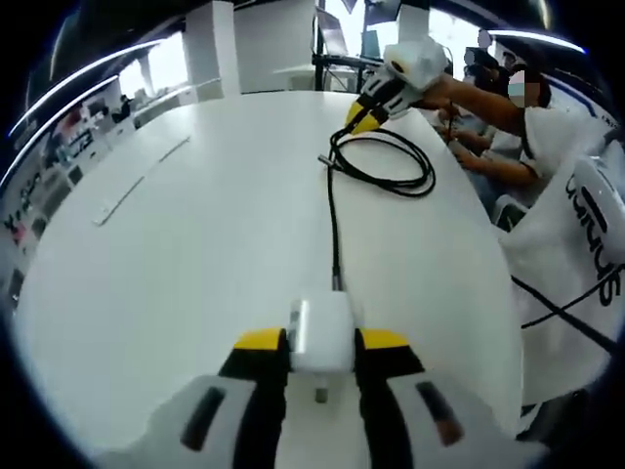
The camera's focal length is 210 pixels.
Find which of point (x=456, y=86) and point (x=388, y=250) lies farther from the camera.
point (x=456, y=86)
How much distance separates the camera from point (x=285, y=205)? (Unit: cm)
21.4 centimeters
the depth at point (x=310, y=332)? (Unit: cm)
9.1 centimeters
